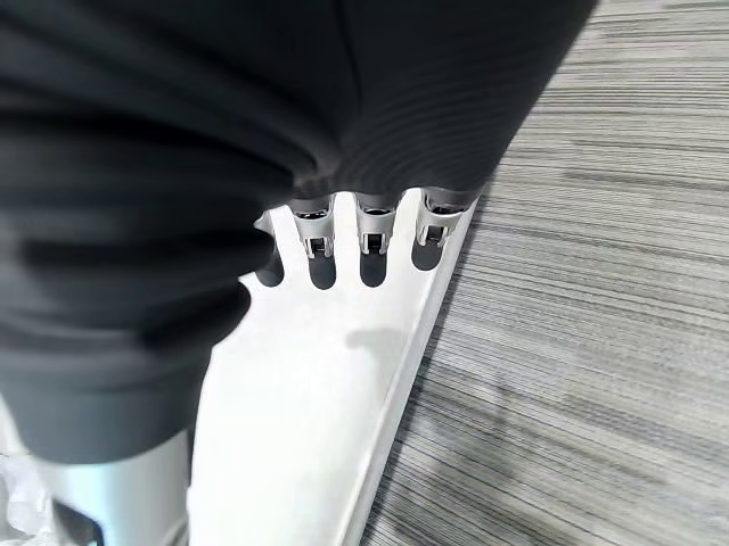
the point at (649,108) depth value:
572 millimeters
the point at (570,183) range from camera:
606 millimeters
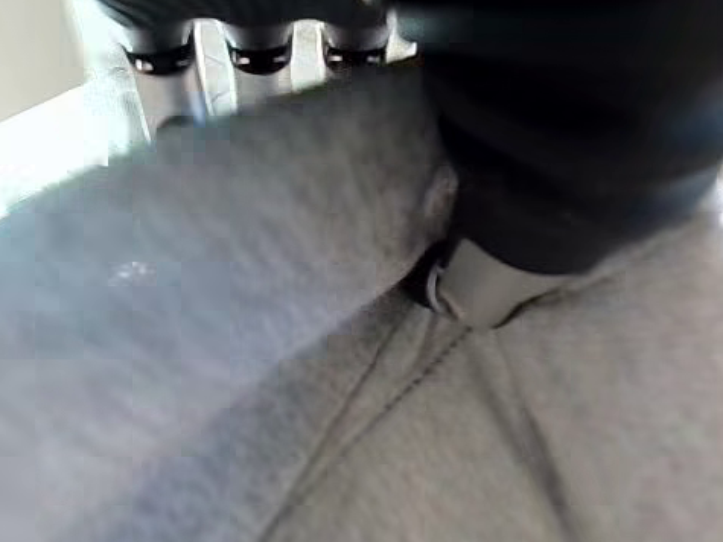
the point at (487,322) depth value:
91 millimeters
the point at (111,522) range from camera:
68 millimeters
